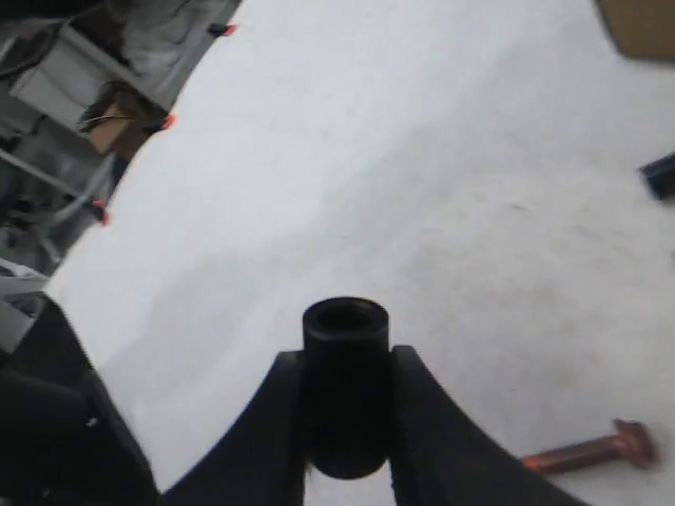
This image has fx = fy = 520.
1. depth from camera for the black sleeve at <347, 407>
Report lengths in m. Tell me briefly.
0.103 meters.
2. Does the spot at pixel <426, 132> lie beyond 0.9 meters of the camera? Yes or no?
no
3. does the camera sit more than 0.1 meters from the spot at pixel <583, 284>
Yes or no?
yes
4. closest to cam between the spot at pixel <199, 295> and the spot at pixel <324, 328>? Answer in a sentence.
The spot at pixel <324, 328> is closer to the camera.
5. From the camera's point of view, is the spot at pixel <527, 316> or the spot at pixel <392, 281> farther away? Answer in a sentence.
The farther one is the spot at pixel <392, 281>.
